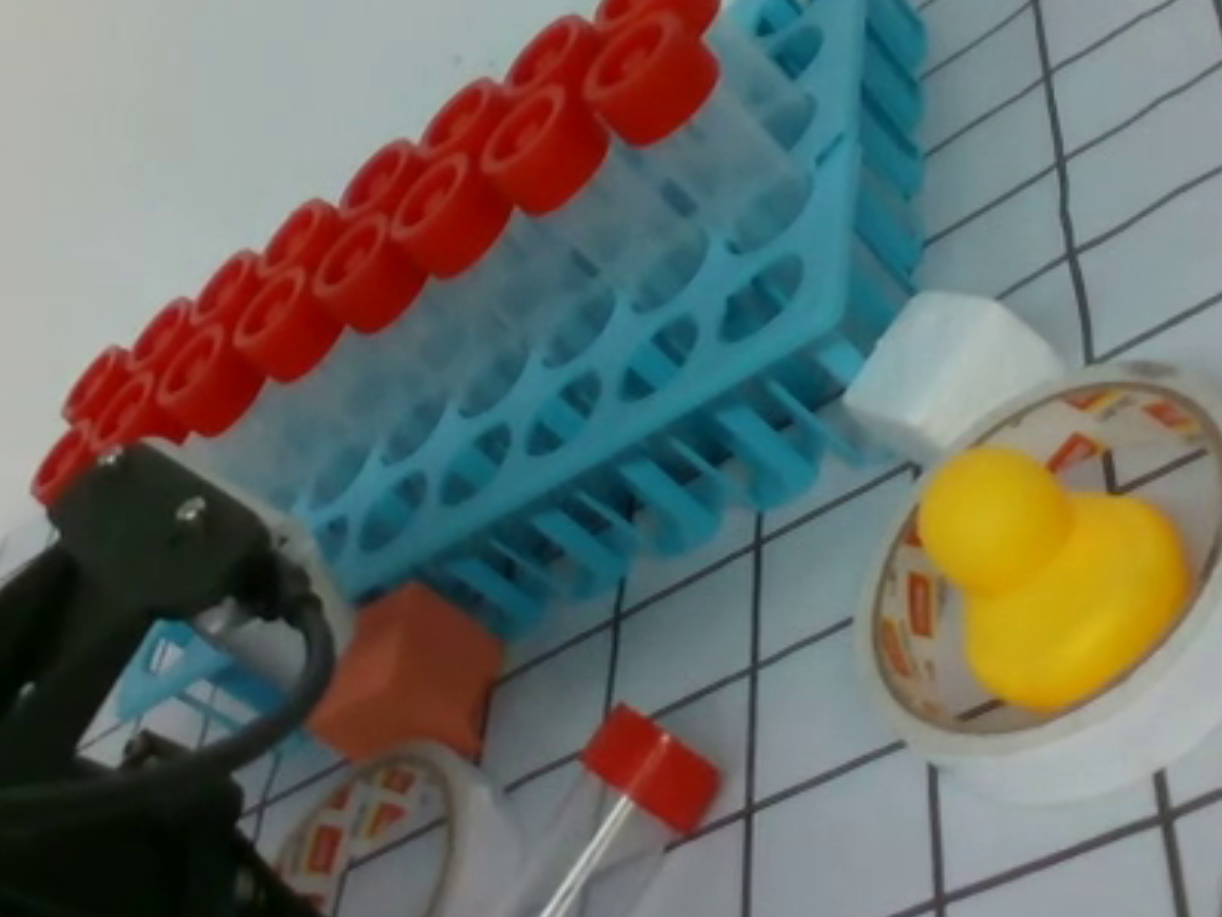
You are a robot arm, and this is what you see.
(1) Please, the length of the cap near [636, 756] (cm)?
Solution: roughly 2.6cm
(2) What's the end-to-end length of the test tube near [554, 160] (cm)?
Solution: roughly 5.3cm
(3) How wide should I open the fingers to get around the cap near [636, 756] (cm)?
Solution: roughly 1.4cm
